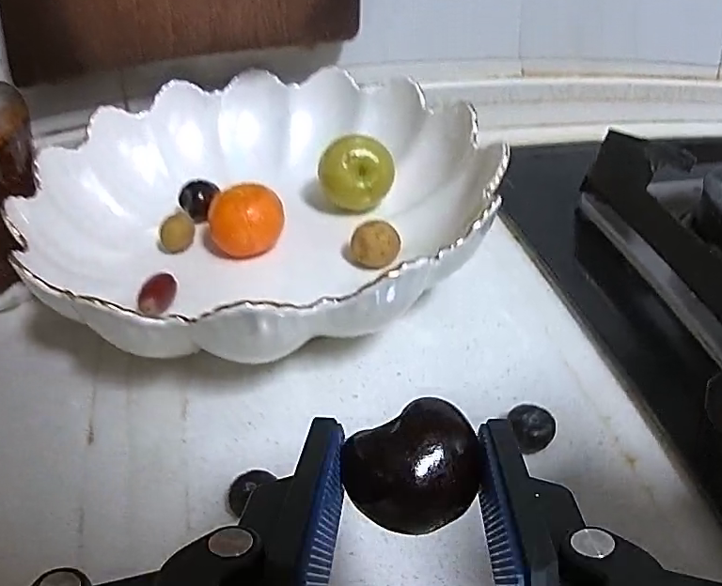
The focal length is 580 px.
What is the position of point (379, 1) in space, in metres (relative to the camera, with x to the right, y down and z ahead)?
(0.011, -0.230, 0.416)

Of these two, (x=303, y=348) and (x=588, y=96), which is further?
(x=588, y=96)

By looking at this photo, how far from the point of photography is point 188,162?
40.1cm

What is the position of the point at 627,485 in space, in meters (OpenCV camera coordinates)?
(0.112, 0.083, 0.218)

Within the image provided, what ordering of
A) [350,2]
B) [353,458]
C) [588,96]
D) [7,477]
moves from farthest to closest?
[588,96] → [350,2] → [7,477] → [353,458]

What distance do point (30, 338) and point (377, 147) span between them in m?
0.240

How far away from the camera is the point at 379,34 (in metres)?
0.434

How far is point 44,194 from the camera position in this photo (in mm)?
309

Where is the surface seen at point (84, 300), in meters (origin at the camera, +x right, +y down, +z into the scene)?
(-0.110, 0.003, 0.210)

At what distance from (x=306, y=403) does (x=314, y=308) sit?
0.062 metres

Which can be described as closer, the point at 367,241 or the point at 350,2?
the point at 367,241

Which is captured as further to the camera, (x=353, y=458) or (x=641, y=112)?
(x=641, y=112)

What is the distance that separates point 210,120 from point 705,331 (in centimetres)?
36.4

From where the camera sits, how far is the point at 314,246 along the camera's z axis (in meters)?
0.343

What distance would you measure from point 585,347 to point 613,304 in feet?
0.126

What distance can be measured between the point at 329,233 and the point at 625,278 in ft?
0.597

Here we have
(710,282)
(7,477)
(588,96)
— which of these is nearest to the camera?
(7,477)

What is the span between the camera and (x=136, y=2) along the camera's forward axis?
347 mm

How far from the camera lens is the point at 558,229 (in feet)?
1.182

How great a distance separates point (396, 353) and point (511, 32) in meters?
0.325

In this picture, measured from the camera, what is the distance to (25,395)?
0.265 meters

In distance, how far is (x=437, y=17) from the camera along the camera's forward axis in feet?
1.422

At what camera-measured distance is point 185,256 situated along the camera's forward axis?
33.9cm
